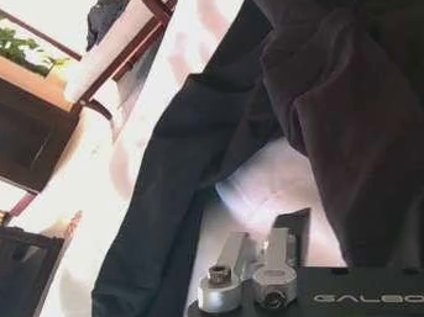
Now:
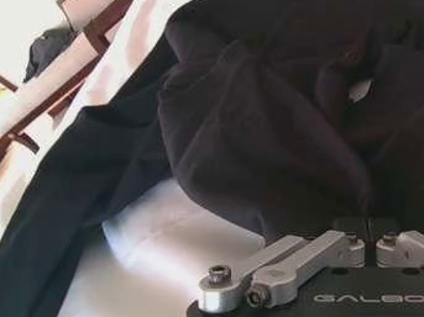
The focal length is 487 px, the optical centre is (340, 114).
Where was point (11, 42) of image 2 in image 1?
[68, 14]
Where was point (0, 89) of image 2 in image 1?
[65, 59]
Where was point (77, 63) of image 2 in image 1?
[133, 27]
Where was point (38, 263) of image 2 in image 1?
[168, 226]
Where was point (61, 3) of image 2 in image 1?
out of view
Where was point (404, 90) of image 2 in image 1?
out of view
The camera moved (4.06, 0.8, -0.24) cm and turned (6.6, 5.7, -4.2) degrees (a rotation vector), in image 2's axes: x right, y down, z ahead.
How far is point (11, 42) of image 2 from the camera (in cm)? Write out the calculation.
Same point in image 1: (68, 14)
Lens distortion: small
Corrected for the turn = (68, 14) rotated by (-6.6, -5.7, 4.2) degrees = (13, 45)
Shift in y = 45 - 42 = 3 px, too small to triangulate
Estimated depth: about 371.9 cm
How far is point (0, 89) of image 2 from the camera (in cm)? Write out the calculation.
Same point in image 1: (65, 59)
Lens distortion: small
Corrected for the turn = (65, 59) rotated by (-6.6, -5.7, 4.2) degrees = (3, 91)
Shift in x = 3 - 0 = 3 px, too small to triangulate
Estimated depth: about 421.1 cm
